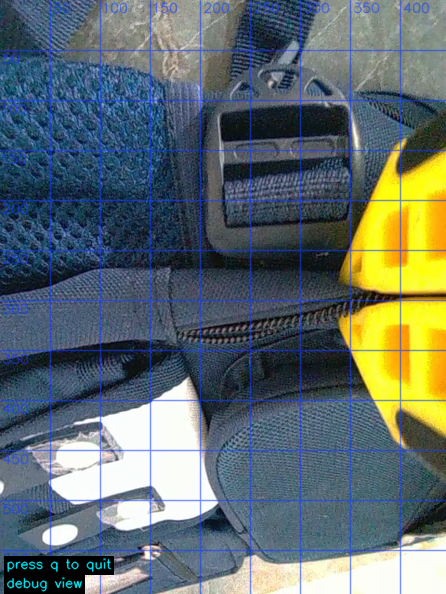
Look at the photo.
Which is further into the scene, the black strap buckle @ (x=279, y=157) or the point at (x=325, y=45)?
The point at (x=325, y=45).
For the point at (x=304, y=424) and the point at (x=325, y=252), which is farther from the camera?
The point at (x=304, y=424).
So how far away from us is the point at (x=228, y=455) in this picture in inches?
Roughly 5.1 in.
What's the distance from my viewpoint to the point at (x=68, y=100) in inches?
Roughly 3.1 in.
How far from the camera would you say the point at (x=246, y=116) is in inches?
Roughly 3.3 in.
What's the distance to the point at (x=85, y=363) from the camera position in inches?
Roughly 4.4 in.
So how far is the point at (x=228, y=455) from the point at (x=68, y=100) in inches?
Roughly 4.7 in.
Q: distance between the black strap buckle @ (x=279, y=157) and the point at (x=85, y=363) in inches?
Roughly 3.2 in.
